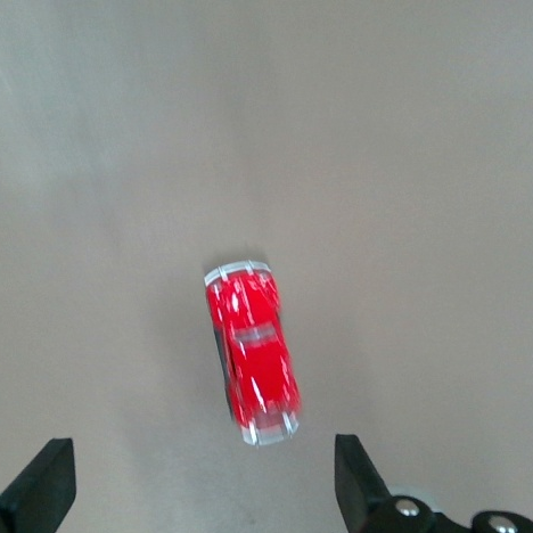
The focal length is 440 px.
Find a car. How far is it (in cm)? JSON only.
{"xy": [243, 296], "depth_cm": 27.4}
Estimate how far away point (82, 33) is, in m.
0.27
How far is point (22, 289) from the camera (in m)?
0.27
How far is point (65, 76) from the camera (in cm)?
26.7
